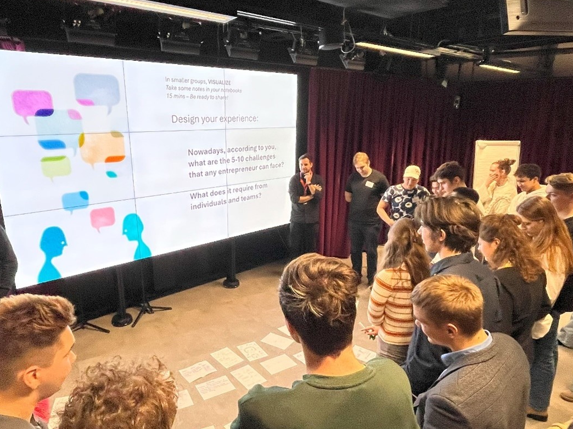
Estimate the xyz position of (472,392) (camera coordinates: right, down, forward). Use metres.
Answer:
(0.51, 0.49, 1.07)

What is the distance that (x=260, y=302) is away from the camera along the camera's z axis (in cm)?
387

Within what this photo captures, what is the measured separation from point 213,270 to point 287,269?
3.58m

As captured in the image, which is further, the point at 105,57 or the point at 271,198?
the point at 271,198

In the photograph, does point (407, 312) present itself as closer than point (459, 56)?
Yes

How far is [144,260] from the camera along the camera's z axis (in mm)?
3606

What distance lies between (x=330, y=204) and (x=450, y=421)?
13.8 feet

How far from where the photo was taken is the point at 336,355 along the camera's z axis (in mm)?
876

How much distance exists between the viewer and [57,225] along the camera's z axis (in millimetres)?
2804

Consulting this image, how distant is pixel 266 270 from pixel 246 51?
2548 mm

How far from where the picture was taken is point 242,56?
136 inches

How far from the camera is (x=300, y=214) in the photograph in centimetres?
439

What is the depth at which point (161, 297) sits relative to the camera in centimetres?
390

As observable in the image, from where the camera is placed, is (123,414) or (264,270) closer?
(123,414)

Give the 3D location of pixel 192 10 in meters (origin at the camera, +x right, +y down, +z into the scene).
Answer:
(-0.64, -1.38, 2.52)

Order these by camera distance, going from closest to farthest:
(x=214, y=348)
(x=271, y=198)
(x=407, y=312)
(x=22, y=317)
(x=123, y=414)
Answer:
(x=123, y=414)
(x=22, y=317)
(x=407, y=312)
(x=214, y=348)
(x=271, y=198)

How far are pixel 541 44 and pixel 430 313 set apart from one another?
6.60 metres

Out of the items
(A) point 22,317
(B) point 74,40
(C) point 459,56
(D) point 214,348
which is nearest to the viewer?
(A) point 22,317

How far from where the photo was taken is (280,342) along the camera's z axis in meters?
3.11

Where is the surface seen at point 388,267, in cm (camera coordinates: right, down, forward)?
(47, 25, 180)

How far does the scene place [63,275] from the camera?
2.89 meters

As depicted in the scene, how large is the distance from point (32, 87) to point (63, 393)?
2185 millimetres

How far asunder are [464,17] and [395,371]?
217 inches
